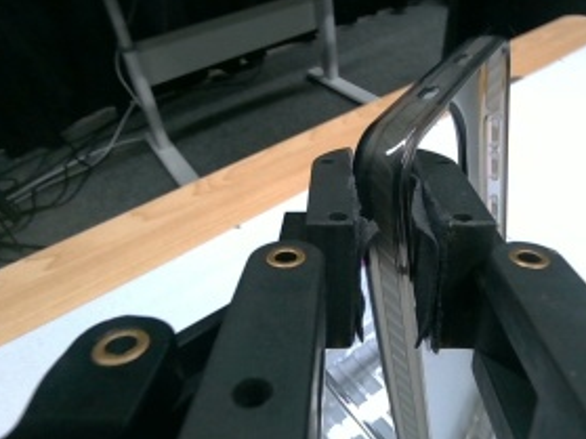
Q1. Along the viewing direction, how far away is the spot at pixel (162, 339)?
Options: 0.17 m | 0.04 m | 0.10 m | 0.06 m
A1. 0.06 m

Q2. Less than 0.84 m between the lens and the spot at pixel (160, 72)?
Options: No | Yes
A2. No

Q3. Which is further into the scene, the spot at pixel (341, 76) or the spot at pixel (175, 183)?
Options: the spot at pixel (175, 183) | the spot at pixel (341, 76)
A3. the spot at pixel (341, 76)

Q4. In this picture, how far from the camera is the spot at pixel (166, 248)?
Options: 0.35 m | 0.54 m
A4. 0.35 m

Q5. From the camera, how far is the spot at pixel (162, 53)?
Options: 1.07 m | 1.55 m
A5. 1.55 m

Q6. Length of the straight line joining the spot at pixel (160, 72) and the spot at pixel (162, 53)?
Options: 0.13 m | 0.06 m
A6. 0.06 m

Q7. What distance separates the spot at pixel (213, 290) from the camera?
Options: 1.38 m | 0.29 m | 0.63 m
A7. 0.29 m

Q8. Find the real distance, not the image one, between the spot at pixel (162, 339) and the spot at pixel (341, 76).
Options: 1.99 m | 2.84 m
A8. 1.99 m

